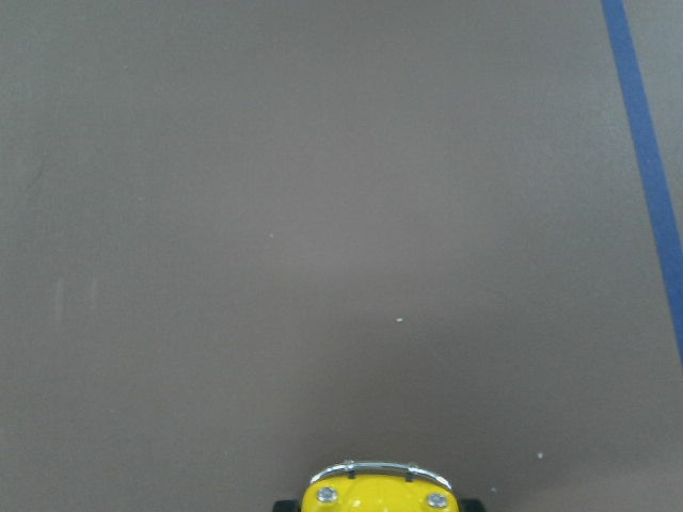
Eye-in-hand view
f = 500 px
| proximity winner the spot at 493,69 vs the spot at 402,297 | spot at 402,297 |
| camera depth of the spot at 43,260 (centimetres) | 18.5 |
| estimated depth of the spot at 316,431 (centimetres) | 17.4 |
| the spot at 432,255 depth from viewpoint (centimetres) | 19.6 |
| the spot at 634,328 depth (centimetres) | 19.2 |
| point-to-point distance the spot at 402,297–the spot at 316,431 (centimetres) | 5.8 |
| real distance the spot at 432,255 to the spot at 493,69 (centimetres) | 9.4 |
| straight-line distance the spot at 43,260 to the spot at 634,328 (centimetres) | 22.7 |
